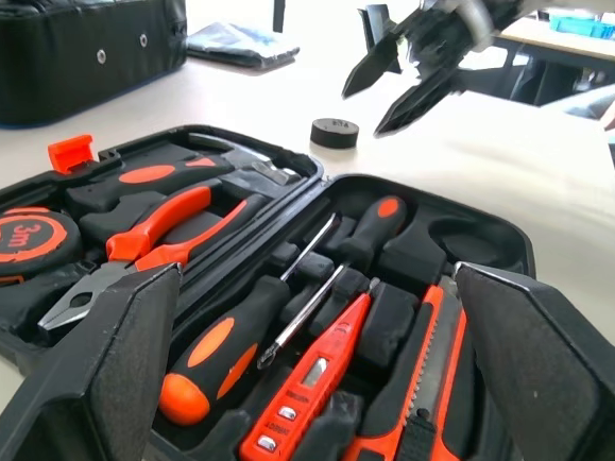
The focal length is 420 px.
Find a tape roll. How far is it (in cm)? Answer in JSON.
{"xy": [335, 132], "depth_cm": 38.8}
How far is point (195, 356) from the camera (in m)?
0.17
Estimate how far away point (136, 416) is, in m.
0.07
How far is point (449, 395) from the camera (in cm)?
16.7
